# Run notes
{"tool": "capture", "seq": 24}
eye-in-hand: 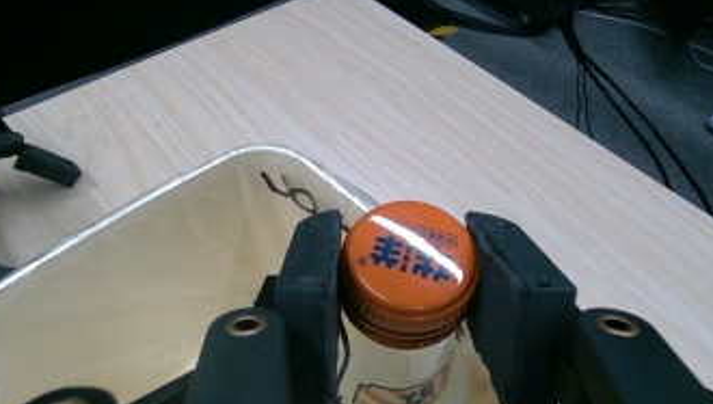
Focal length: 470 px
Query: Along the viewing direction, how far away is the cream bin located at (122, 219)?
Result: 7.3in.
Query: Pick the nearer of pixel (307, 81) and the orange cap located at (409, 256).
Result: The orange cap located at (409, 256).
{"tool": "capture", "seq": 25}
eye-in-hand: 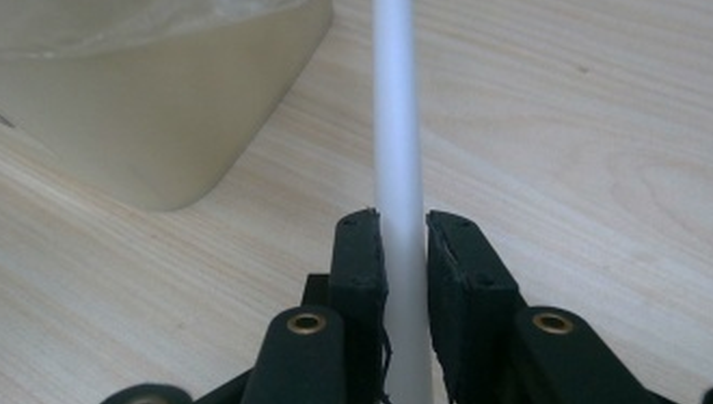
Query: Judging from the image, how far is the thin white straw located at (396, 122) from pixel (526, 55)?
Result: 4.9in.
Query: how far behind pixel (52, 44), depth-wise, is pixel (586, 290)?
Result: 2.2in.
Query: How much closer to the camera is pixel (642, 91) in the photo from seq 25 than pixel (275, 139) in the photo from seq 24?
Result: 8.3in.
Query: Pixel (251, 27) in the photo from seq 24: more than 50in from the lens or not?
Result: No.
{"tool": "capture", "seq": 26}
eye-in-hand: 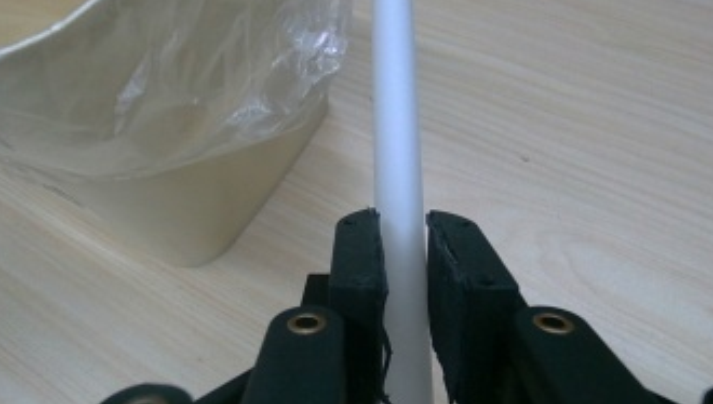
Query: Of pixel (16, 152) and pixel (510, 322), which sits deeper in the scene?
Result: Pixel (16, 152).
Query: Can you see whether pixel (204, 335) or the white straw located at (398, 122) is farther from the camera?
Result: Pixel (204, 335).
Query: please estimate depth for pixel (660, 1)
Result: 12.7in.
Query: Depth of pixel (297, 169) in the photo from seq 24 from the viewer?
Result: 8.3in.
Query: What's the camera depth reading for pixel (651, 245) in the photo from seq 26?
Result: 9.1in.
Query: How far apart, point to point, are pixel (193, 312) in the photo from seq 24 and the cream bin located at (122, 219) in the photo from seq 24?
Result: 3.4in.
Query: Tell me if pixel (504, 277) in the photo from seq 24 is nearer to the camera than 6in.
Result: Yes.
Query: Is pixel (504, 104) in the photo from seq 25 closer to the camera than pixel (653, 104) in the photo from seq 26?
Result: Yes.
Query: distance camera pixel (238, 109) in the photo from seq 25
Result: 7.0in.
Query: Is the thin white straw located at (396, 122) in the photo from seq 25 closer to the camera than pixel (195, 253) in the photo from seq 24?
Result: Yes.
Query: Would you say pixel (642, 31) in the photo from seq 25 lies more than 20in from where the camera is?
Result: No.
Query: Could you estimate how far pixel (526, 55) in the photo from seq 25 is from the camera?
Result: 8.5in.
